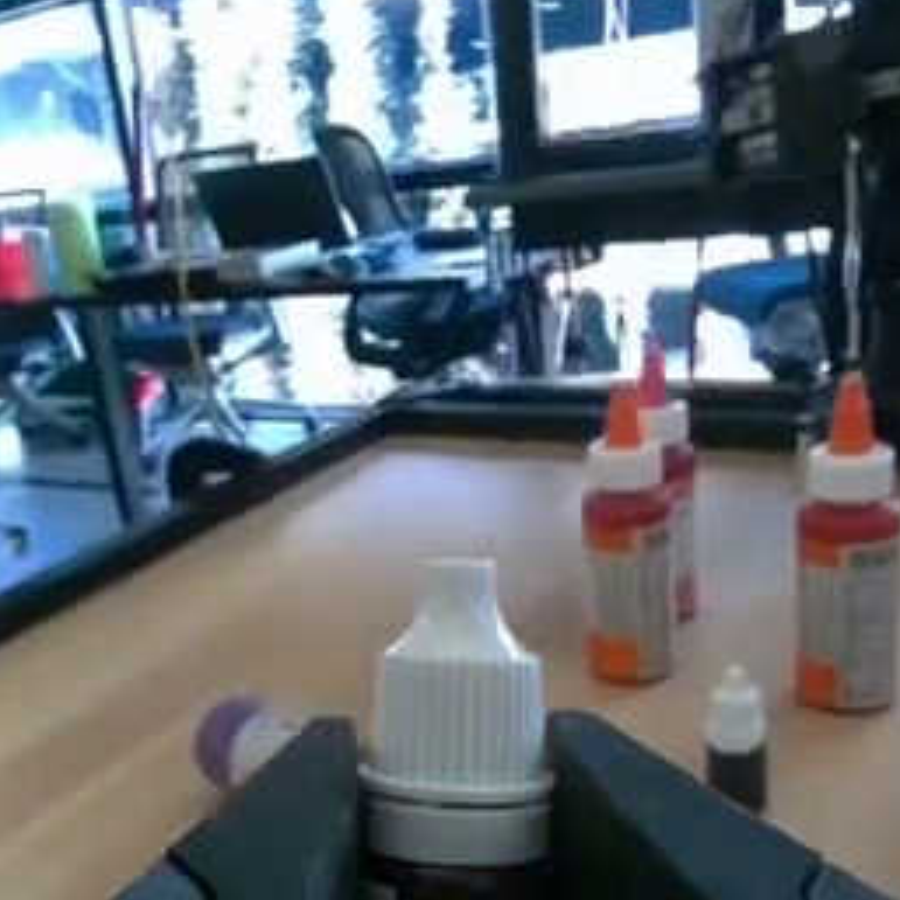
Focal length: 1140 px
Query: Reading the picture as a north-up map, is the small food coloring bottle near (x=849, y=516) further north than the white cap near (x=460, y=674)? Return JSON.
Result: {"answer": "yes"}
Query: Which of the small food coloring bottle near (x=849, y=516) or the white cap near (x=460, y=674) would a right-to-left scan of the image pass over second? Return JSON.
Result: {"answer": "the white cap"}
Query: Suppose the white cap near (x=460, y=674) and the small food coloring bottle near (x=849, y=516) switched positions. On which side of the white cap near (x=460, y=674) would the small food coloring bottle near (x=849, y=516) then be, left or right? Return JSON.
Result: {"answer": "left"}
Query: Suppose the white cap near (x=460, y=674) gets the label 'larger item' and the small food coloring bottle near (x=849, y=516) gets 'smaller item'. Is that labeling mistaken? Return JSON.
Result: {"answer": "yes"}
